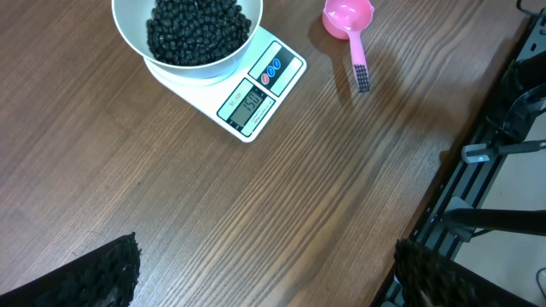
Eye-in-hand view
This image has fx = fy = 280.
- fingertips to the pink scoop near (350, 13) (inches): 16.4
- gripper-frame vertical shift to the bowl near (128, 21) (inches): up: 2.8
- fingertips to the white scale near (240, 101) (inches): 12.1
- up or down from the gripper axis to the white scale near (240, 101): down
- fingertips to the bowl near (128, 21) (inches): 13.2
